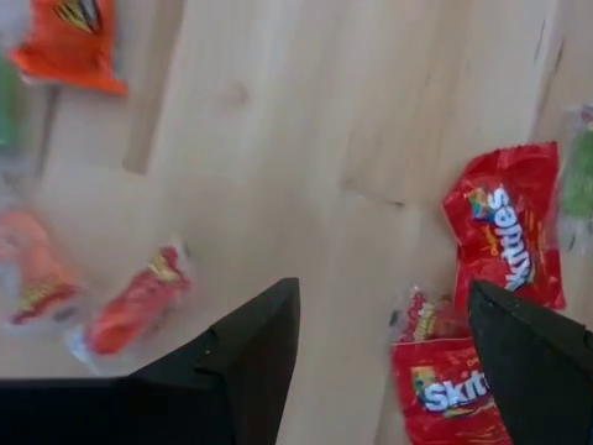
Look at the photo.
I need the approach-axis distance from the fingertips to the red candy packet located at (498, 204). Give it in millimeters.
80
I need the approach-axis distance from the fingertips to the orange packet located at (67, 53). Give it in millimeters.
79
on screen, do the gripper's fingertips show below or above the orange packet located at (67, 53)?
Below
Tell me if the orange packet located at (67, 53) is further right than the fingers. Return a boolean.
False
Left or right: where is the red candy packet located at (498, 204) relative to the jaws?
right
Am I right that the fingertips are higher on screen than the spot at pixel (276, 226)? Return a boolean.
False
